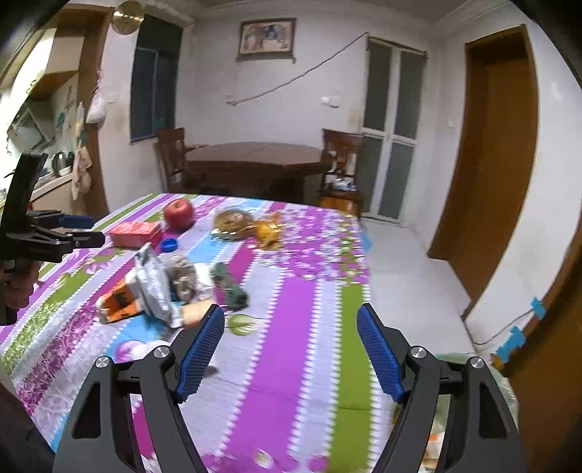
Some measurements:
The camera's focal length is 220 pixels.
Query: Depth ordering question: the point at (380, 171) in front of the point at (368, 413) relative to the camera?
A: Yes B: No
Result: B
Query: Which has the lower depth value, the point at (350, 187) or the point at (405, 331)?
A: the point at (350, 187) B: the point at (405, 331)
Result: B
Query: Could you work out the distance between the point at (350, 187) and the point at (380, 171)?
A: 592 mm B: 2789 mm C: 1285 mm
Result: A
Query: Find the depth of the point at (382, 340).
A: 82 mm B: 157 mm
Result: A
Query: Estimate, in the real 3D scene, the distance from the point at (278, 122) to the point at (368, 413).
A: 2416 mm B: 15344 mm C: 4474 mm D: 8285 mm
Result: A
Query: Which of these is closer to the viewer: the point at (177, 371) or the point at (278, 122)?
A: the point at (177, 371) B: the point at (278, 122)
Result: A
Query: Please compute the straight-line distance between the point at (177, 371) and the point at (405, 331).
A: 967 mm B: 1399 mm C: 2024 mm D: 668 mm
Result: B
